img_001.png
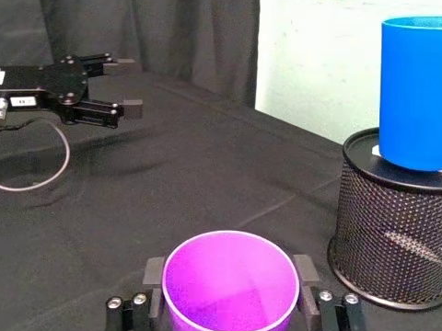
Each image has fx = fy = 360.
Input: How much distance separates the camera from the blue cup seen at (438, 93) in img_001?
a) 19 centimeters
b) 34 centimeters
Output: a) 19 centimeters
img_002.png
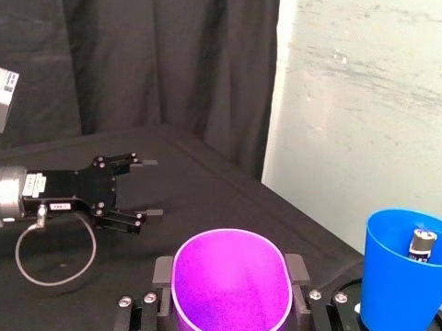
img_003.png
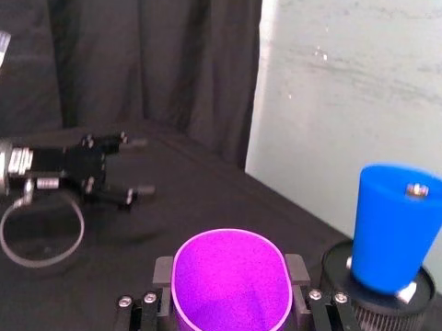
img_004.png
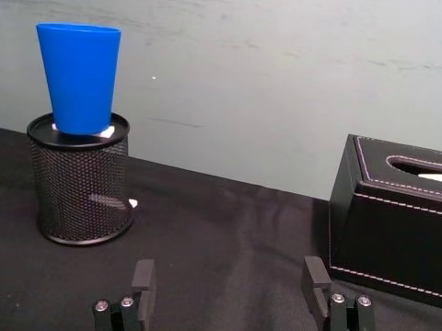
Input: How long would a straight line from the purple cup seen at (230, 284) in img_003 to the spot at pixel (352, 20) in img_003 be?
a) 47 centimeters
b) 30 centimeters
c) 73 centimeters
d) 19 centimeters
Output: c) 73 centimeters
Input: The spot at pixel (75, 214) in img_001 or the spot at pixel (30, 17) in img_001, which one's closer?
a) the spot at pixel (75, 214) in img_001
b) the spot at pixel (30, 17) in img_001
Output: a) the spot at pixel (75, 214) in img_001
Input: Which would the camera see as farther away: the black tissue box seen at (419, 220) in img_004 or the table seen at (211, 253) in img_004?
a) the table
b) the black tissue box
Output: a) the table
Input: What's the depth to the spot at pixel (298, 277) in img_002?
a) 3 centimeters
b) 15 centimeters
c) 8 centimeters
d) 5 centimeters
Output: b) 15 centimeters
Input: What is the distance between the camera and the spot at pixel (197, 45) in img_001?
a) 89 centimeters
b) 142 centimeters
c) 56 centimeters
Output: a) 89 centimeters
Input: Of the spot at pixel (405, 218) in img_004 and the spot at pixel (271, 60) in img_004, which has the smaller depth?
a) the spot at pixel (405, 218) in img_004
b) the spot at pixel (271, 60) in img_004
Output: a) the spot at pixel (405, 218) in img_004
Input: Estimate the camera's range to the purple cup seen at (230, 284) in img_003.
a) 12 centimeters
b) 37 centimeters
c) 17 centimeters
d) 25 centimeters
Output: c) 17 centimeters
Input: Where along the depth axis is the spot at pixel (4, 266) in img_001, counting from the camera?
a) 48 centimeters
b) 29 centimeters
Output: b) 29 centimeters
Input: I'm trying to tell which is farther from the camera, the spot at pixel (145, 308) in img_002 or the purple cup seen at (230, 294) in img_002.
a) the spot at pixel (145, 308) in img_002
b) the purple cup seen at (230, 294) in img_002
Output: b) the purple cup seen at (230, 294) in img_002
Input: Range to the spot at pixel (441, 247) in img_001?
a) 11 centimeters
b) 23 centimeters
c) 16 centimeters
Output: b) 23 centimeters
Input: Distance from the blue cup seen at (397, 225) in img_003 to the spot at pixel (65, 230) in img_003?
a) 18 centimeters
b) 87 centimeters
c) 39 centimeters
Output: c) 39 centimeters
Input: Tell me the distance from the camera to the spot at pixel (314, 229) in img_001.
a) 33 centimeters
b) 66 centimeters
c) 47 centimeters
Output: a) 33 centimeters
